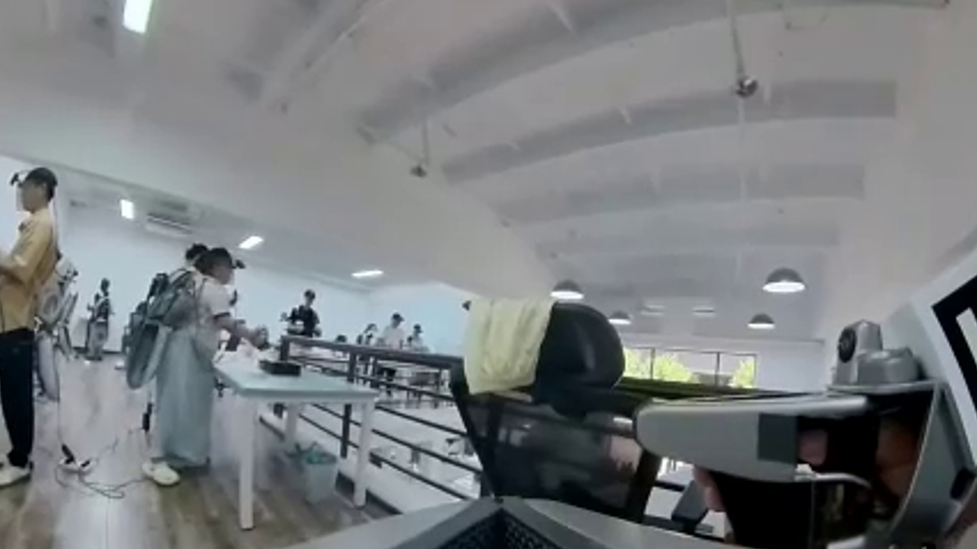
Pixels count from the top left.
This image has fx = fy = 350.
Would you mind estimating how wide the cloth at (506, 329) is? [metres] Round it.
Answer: Approximately 0.12 metres
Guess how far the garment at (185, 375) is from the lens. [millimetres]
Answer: Approximately 1844 millimetres
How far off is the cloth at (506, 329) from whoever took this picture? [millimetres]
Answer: Approximately 535 millimetres
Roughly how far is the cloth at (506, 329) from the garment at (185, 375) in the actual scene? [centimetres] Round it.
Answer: Approximately 246 centimetres
